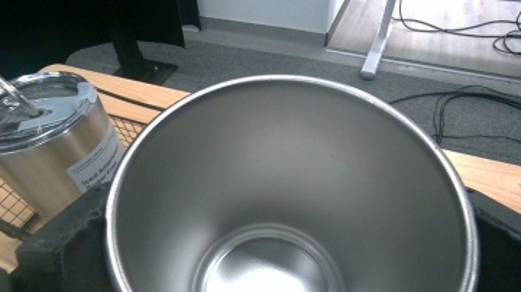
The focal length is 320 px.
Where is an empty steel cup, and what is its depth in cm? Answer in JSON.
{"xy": [291, 217], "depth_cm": 11.3}
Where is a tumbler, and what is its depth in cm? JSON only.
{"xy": [38, 136], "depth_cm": 19.7}
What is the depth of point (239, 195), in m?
0.106
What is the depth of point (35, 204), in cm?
23.5
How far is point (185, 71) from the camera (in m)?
1.635
